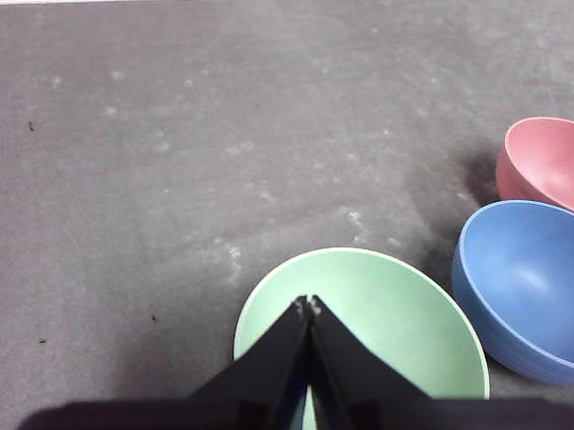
I'd like the distance from the camera to the point at (139, 102). (Unit: m)
It's roughly 0.531 m from the lens.

Please compute the straight-line distance between the point at (139, 102) and the point at (58, 158). (Unit: m)
The distance is about 0.118 m.

i need the depth for the point at (58, 158)
(Unit: m)
About 0.454 m from the camera.

Estimate the camera's range to the point at (509, 83). (Unit: m)
0.673 m.

What distance is the point at (460, 319) from the camera at in m?
0.287 m.

The point at (161, 378) to the point at (182, 295), how far in m?
It comes to 0.067 m.

Depth of the point at (161, 378) from the viewer in m?
The depth is 0.320 m.

How far is the point at (182, 295) from me, looking through this camera in m?
0.366 m or so.

